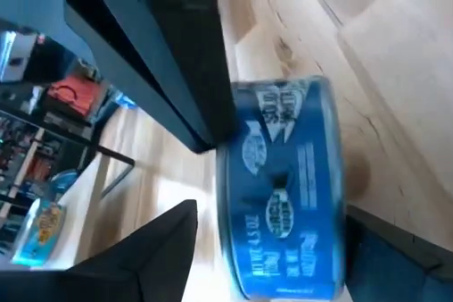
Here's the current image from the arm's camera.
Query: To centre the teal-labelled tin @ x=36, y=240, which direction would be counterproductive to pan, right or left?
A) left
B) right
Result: B
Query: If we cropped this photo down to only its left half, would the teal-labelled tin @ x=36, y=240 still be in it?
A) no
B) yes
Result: B
